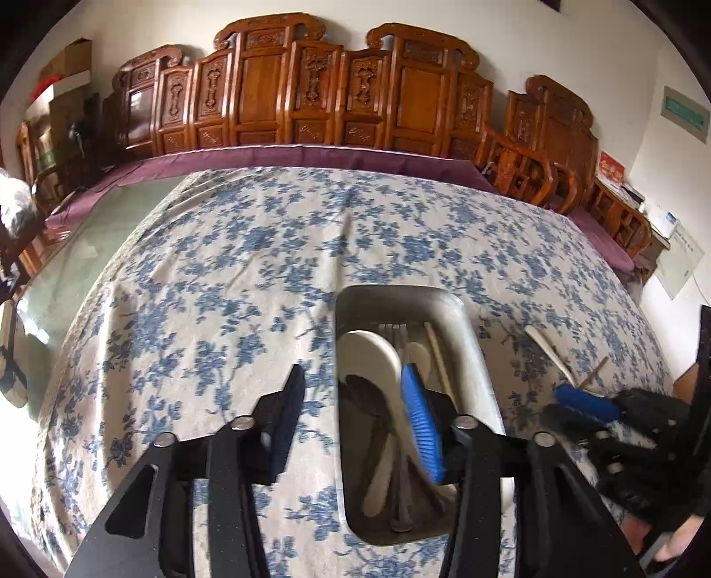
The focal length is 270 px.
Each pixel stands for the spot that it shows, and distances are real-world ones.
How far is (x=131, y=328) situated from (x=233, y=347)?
0.144 meters

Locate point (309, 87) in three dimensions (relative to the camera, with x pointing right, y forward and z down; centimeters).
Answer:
(-19.7, 90.7, -93.3)

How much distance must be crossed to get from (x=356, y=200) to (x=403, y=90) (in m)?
0.895

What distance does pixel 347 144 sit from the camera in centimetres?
107.3

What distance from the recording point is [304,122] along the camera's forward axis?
1000 mm

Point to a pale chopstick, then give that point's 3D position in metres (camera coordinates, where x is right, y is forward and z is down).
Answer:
[439,357], at (0.085, 0.262, 0.055)

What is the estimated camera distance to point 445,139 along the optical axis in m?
1.044

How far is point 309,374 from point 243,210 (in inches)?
12.65

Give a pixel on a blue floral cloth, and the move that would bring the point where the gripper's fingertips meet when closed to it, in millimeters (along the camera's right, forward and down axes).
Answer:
[267,267], offset (-110, 200, -79)

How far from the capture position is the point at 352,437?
0.678 feet

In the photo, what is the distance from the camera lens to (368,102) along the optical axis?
95.5 cm

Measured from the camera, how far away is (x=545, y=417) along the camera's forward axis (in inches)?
8.89

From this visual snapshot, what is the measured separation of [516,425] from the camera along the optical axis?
8.68 inches

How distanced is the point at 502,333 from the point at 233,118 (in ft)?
4.343

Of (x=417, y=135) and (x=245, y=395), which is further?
(x=417, y=135)

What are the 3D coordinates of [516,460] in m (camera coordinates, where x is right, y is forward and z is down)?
(0.050, 0.063, 0.049)

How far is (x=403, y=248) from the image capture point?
38.5 cm

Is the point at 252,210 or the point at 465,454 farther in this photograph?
the point at 252,210

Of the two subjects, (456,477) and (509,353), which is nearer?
(456,477)

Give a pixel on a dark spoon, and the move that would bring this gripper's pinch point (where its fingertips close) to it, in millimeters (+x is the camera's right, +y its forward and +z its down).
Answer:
(369, 400), offset (12, 85, 46)

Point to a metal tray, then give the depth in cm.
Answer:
[471,338], 22.4 cm

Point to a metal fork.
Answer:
(398, 338)
